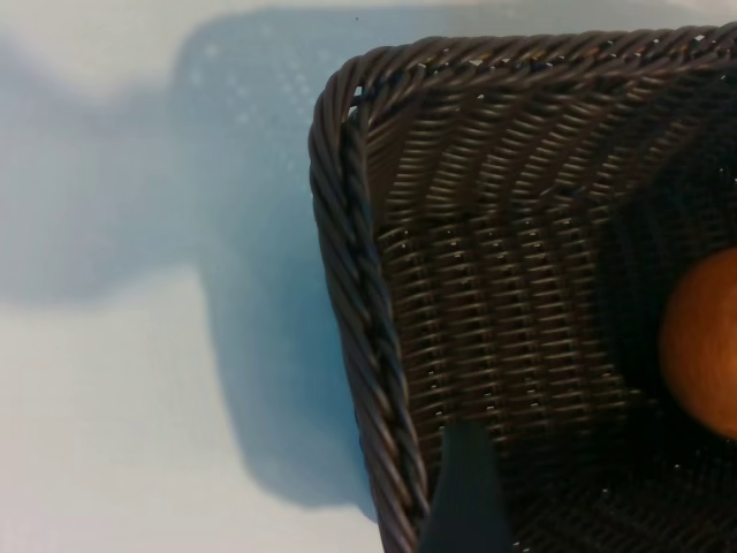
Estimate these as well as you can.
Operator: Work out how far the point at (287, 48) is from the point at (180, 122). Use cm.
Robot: 4.4 centimetres
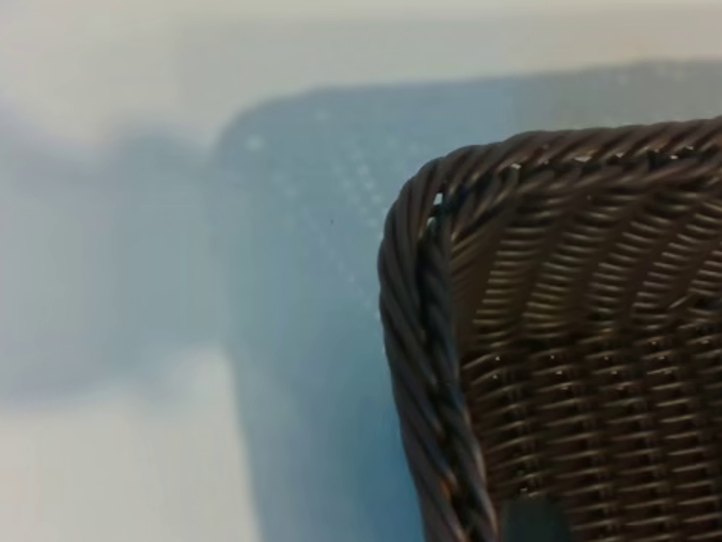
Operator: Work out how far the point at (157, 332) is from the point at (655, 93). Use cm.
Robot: 15.2 centimetres
